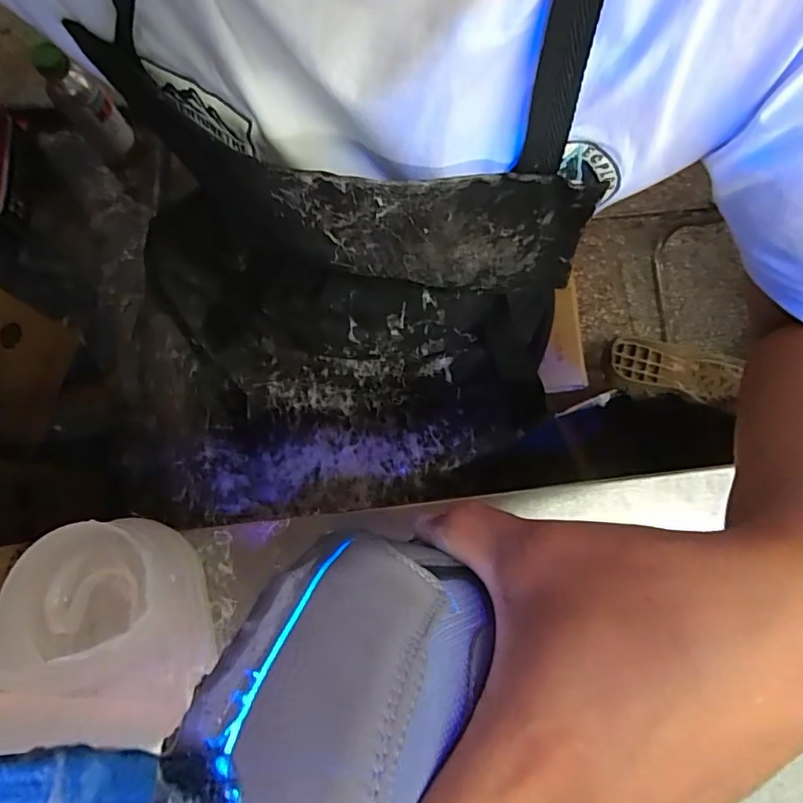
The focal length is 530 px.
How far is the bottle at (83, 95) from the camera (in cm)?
102.0
